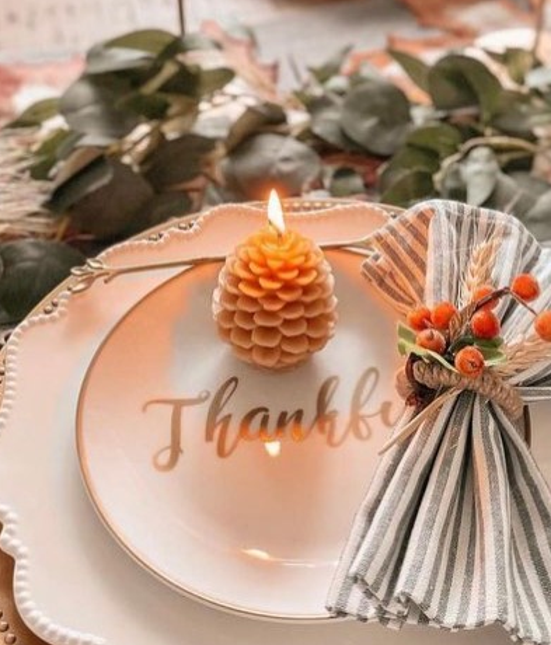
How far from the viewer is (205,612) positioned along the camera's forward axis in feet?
1.31

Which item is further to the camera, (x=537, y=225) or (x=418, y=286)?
(x=537, y=225)

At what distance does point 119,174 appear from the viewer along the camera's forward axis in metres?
0.62

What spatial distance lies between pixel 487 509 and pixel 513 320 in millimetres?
97

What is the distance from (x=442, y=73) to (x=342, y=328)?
0.26 meters

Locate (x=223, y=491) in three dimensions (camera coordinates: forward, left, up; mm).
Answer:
(444, 24, -77)

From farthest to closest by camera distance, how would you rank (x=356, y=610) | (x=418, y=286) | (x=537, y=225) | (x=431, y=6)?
(x=431, y=6) → (x=537, y=225) → (x=418, y=286) → (x=356, y=610)

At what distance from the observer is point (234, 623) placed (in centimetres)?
40

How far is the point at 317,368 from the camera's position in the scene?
1.64 ft

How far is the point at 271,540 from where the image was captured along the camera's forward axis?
42 cm

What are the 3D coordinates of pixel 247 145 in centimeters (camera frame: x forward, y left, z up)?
(65, 2, 12)

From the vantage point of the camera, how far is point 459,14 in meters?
0.85

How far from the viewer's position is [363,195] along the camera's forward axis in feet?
2.15

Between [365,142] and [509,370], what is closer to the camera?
[509,370]

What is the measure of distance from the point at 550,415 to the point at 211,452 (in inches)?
6.3

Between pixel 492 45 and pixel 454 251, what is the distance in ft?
1.39

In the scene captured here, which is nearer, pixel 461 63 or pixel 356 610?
pixel 356 610

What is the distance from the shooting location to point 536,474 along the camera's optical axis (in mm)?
399

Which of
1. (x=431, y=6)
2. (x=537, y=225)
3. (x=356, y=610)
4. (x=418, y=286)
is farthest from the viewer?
(x=431, y=6)

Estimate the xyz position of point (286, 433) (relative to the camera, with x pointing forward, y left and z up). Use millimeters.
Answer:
(471, -6, -54)

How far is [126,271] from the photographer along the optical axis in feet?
1.70

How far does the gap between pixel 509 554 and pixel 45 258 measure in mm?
341

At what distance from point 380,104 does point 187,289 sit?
0.81ft
